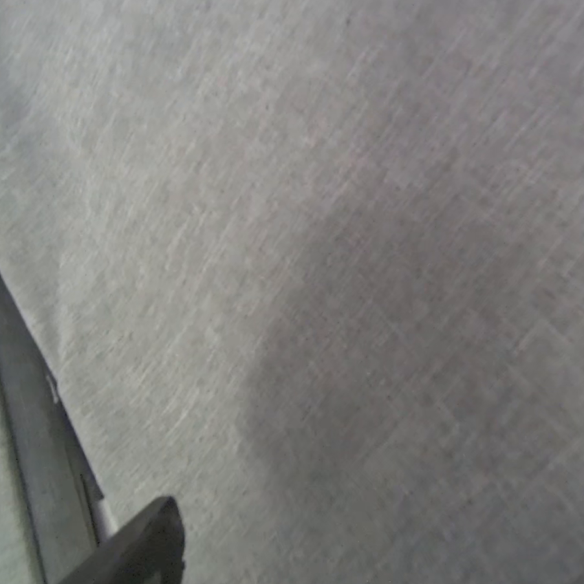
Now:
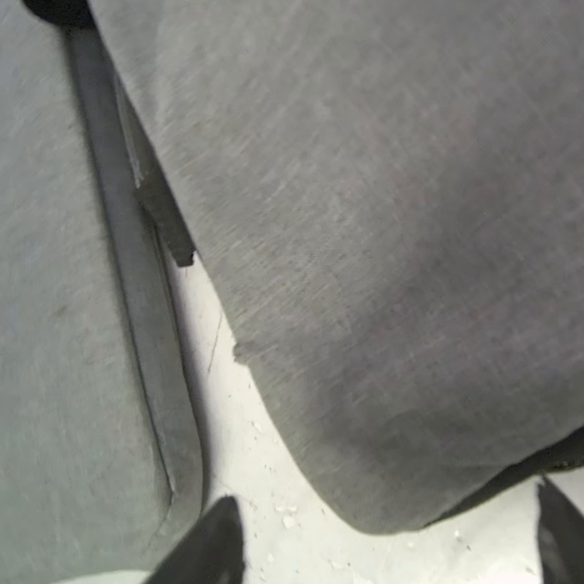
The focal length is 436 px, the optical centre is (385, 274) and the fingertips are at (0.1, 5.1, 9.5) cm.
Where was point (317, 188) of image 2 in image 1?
[216, 416]
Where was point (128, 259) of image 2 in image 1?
[32, 460]
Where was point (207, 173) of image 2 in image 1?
[109, 407]
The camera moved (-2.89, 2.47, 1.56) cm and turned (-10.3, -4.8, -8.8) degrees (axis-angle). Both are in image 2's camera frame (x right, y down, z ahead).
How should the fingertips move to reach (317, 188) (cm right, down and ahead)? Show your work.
Match in image 1: (216, 416)
Lens distortion: small, but non-square pixels can throw off triangulation
Depth ≈ 12.8 cm
Right of the camera = (x − centre x) × depth / focal length = (317 − 385) × 12.8 / 436 = -2.0 cm
Down from the camera = (y − centre y) × depth / focal length = (188 − 274) × 12.8 / 436 = -2.5 cm
Offset = (right, down, depth) − fingertips = (-2.0, -2.5, 12.8) − (0.1, 5.1, 9.5) = (-2.1, -7.6, 3.3) cm
Would closing now pinch that exact spot? no
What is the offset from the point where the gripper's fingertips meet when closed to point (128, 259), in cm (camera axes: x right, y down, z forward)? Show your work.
Match in image 1: (32, 460)
Lens distortion: small, but non-square pixels can throw off triangulation
Depth ≈ 20.0 cm
Right of the camera = (x − centre x) × depth / focal length = (128 − 385) × 20.0 / 436 = -11.8 cm
Down from the camera = (y − centre y) × depth / focal length = (259 − 274) × 20.0 / 436 = -0.7 cm
Offset = (right, down, depth) − fingertips = (-11.8, -0.7, 20.0) − (0.1, 5.1, 9.5) = (-11.9, -5.8, 10.5) cm
Would closing now pinch that exact spot? no
